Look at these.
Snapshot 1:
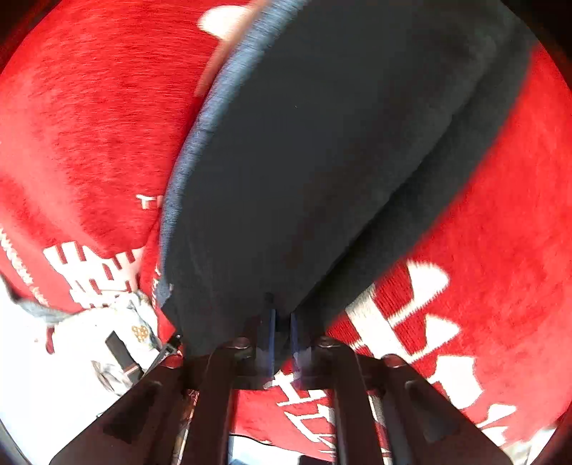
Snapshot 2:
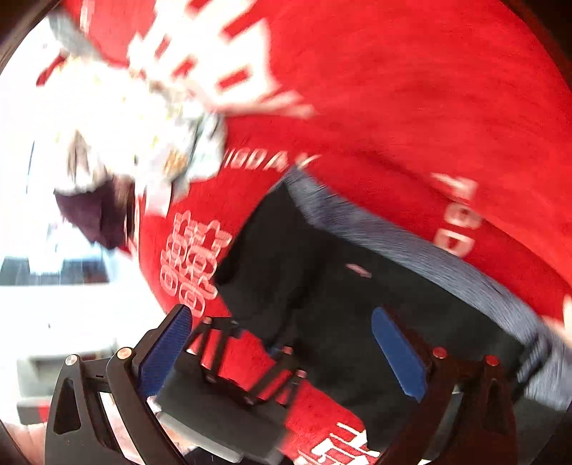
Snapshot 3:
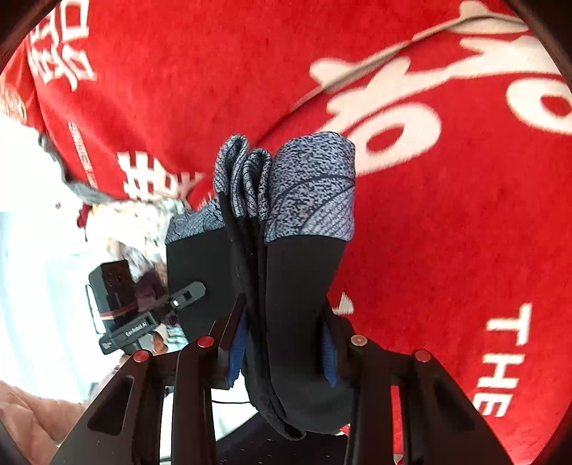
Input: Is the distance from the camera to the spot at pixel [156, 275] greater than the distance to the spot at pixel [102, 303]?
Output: yes
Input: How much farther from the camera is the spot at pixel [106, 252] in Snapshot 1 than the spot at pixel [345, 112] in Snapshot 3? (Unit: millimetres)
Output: 120mm
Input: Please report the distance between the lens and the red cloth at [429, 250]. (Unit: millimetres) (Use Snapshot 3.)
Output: 149mm
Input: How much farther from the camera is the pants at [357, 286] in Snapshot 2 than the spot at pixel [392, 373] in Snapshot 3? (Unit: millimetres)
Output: 148mm
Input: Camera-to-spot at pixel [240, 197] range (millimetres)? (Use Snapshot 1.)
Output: 136mm
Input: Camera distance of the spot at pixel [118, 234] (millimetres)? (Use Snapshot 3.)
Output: 701mm
